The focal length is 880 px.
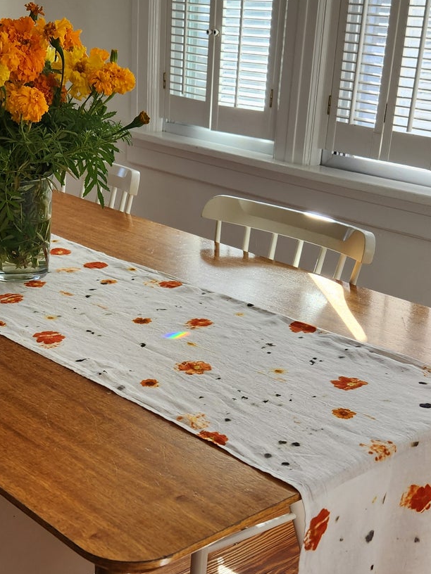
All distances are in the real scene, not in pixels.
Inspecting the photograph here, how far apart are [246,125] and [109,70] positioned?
1565mm

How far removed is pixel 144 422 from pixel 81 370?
0.65 ft

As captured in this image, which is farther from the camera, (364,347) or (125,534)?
(364,347)

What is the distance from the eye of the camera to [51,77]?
5.22 feet

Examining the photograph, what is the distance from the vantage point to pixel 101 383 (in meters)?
1.35

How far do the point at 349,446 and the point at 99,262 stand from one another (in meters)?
0.90

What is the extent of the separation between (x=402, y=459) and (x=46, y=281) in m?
0.86

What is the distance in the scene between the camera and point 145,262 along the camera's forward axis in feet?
6.37

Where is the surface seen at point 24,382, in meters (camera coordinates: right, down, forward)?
(-0.30, 0.15, 1.34)

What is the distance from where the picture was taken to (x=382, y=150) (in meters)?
2.76

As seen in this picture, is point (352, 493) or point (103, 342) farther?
point (103, 342)

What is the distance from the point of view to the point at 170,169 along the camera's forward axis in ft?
11.2

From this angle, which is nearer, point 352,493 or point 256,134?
point 352,493

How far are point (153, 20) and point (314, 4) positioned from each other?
0.80 m

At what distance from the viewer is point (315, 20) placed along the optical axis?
284 cm

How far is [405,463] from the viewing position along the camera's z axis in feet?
4.06

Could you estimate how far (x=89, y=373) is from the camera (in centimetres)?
138

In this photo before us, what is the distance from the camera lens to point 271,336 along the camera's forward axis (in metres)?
1.55

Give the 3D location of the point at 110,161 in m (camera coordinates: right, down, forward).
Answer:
(-0.20, -0.23, 1.65)

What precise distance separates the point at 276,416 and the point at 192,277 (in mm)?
641

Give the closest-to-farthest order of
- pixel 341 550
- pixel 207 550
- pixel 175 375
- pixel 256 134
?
pixel 341 550 < pixel 175 375 < pixel 207 550 < pixel 256 134

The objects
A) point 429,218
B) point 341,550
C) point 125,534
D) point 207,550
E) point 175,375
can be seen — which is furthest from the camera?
point 429,218

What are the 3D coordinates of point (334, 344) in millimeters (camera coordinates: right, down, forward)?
(200, 101, 1536)
